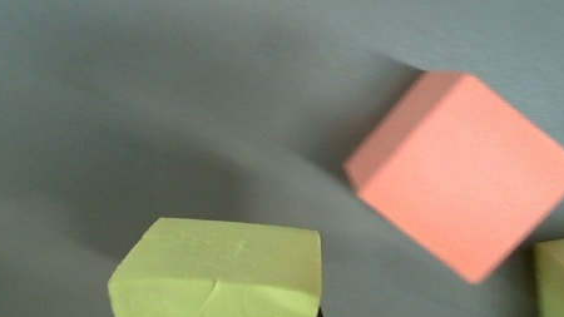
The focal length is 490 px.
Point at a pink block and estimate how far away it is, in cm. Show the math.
Pixel: (456, 168)
Edge pixels: (412, 236), (513, 109)
Size in the image = √((513 − 412)² + (236 − 109)²) = 162 px
True size ≈ 6.0 cm
Distance from the camera = focal length × true size / size in the image = 490 × 6.0 / 162 = 18.1 cm
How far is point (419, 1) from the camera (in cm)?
23.0
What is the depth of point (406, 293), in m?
0.257
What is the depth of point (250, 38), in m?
0.241
